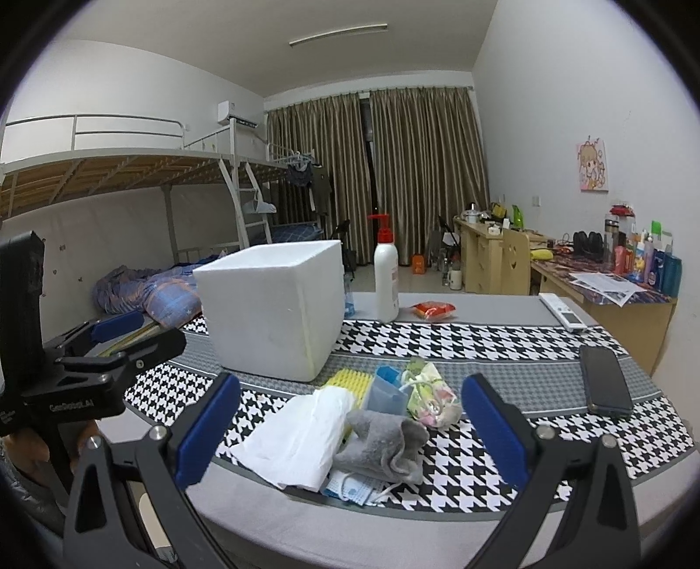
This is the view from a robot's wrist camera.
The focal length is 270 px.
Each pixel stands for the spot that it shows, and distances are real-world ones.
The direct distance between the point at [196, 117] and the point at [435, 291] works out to 2.98m.
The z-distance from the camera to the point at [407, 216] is 3.13m.
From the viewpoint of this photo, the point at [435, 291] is 2.40m away.
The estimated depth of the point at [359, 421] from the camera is 0.17m.
